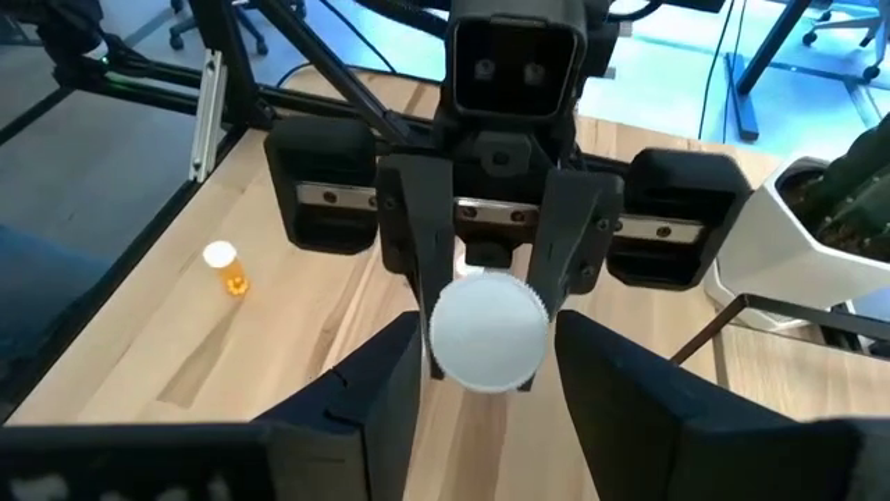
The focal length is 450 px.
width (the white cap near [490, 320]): 2.6 cm
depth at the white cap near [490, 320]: 9.9 cm
